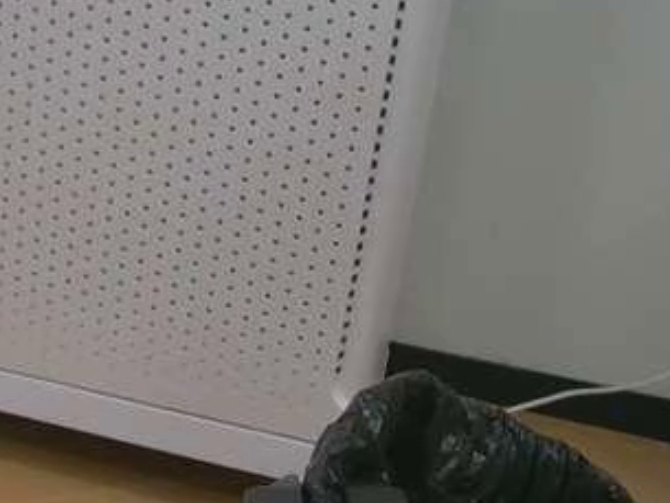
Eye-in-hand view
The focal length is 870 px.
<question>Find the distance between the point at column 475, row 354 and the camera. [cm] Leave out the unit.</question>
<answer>122.4</answer>
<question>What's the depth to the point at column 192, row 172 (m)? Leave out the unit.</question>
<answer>0.742</answer>
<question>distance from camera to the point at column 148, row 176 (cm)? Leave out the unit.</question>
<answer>75.0</answer>
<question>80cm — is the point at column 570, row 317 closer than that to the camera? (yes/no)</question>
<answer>no</answer>
